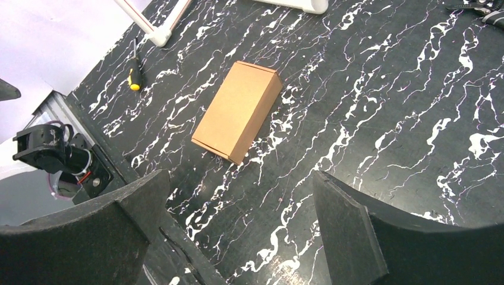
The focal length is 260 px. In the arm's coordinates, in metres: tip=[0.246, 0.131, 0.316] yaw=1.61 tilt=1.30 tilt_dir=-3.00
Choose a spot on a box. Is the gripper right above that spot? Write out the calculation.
Box: at (228, 127)
Where the gripper would land: (309, 226)
Offset right in the image ≈ -0.119 m
Offset up in the image ≈ 0.170 m
Image right, in the arm's axes = (cos(yaw), sin(yaw)) = (cos(1.61), sin(1.61)) = (-0.039, 0.999)
Image up, in the arm's axes = (-sin(yaw), cos(yaw)) = (-0.999, -0.039)
Move = offset right × image right + offset up × image up = -0.119 × (-0.039, 0.999) + 0.170 × (-0.999, -0.039) = (-0.165, -0.126) m
Goal = tip + move = (0.246, 0.131) + (-0.165, -0.126) = (0.081, 0.005) m
Distance to move = √((-0.165)² + (-0.126)²) = 0.208 m
Lined up (within 0.02 m)? 0.208 ≥ 0.02, so no
